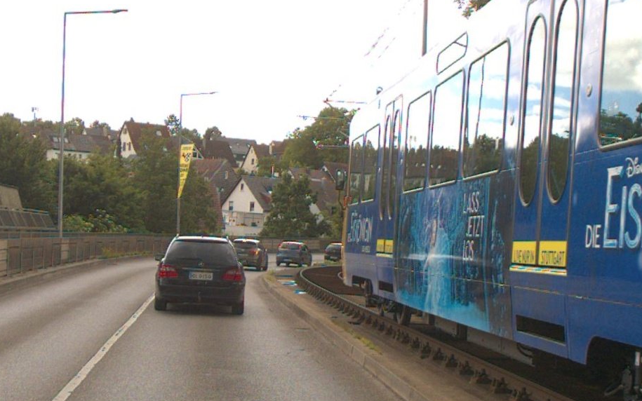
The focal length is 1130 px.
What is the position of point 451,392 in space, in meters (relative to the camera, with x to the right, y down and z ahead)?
(1.16, 1.64, 10.20)

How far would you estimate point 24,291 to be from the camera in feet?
85.2

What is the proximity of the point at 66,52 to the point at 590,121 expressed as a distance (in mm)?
43575

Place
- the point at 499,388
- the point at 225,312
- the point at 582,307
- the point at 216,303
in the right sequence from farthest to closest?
the point at 225,312 > the point at 216,303 > the point at 499,388 > the point at 582,307

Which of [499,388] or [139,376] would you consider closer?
[499,388]

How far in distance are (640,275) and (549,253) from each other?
5.83 feet

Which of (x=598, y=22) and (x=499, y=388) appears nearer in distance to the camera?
(x=598, y=22)

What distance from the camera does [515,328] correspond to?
946 cm

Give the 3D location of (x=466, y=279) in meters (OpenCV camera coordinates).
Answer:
(1.41, 0.74, 11.20)

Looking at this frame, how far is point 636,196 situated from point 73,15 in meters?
44.7

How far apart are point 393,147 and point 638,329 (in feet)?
30.7

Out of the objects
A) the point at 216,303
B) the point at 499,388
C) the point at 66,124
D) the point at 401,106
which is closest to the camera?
the point at 499,388

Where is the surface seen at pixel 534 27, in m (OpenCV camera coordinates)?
(1.73, -1.34, 9.38)

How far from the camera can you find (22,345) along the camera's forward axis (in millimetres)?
14640

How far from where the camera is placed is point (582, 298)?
25.5 feet

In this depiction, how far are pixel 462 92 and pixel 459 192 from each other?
99 cm

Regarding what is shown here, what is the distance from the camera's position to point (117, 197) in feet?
257

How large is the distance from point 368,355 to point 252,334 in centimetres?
446

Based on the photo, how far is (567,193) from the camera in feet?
26.7

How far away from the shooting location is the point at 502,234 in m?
9.79

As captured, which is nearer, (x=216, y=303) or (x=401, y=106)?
(x=401, y=106)

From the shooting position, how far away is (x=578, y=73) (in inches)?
319

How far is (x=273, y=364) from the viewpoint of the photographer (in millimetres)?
13565
